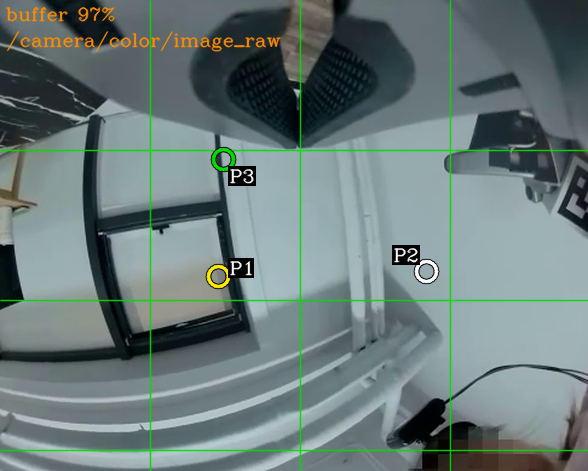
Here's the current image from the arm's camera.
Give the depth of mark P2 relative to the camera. 1.101 m
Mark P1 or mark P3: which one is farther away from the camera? mark P1
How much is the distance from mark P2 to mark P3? 1.516 m
